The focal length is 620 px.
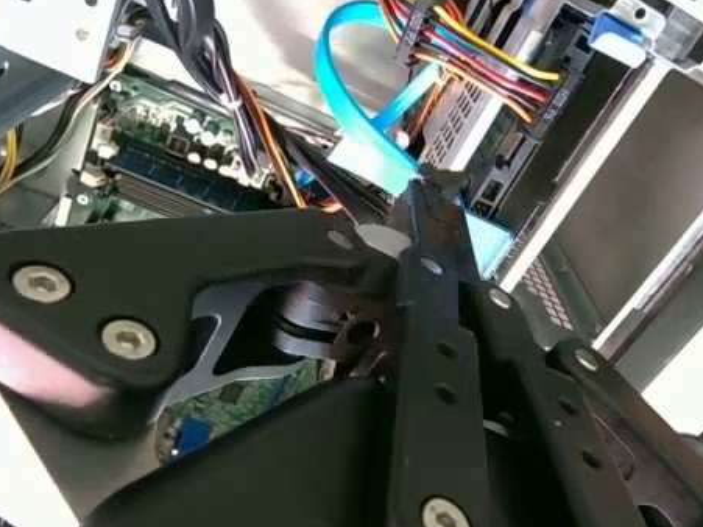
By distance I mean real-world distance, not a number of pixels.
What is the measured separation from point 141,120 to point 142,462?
30.2 cm

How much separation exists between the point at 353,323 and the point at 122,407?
50 millimetres

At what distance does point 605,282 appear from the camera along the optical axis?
0.276 m

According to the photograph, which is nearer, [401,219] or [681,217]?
[401,219]

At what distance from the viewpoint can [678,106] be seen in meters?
0.265

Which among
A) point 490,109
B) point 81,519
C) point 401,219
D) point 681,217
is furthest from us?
point 681,217

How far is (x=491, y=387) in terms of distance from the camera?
0.103 meters

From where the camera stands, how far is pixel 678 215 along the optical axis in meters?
0.242

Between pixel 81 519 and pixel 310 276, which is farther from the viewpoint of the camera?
pixel 310 276

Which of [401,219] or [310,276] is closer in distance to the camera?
[310,276]

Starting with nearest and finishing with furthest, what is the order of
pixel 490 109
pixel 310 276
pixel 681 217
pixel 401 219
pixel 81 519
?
pixel 81 519 → pixel 310 276 → pixel 401 219 → pixel 490 109 → pixel 681 217

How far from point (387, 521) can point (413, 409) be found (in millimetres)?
18

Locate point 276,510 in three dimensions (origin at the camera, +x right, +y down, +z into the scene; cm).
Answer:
(-0.8, 2.7, 6.6)

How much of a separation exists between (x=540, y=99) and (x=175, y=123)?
22.0 cm

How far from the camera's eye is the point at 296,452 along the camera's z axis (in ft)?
0.245

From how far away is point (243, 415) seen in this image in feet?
1.494

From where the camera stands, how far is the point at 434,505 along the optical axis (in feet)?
0.214

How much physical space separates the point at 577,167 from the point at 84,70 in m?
0.159

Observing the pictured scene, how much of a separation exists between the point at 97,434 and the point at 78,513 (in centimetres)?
1.1

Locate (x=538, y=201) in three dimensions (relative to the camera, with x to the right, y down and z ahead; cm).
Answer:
(6.6, -2.2, 21.4)

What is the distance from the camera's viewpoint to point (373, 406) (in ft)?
0.286

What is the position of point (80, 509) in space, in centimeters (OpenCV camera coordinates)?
(-2.8, 2.6, 6.5)

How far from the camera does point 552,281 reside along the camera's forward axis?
0.302 meters
